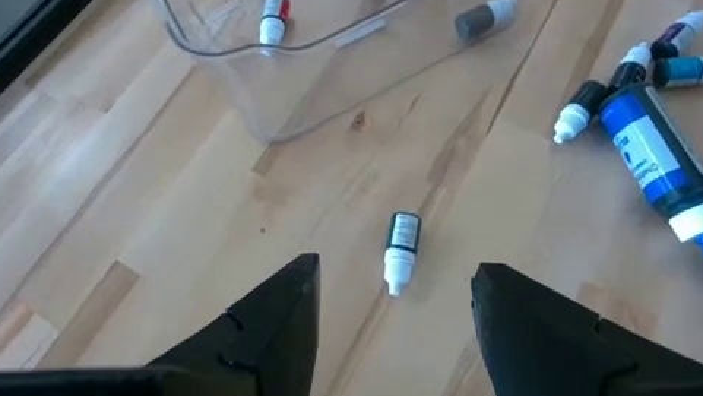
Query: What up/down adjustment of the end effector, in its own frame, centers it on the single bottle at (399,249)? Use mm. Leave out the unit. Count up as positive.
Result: -68
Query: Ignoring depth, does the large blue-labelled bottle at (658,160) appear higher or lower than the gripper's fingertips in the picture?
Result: Higher.
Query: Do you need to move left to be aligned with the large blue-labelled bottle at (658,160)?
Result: No.
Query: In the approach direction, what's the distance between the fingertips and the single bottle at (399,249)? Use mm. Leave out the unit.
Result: 152
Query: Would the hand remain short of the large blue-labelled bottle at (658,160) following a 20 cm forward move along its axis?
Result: No.
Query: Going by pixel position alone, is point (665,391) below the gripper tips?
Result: Yes.
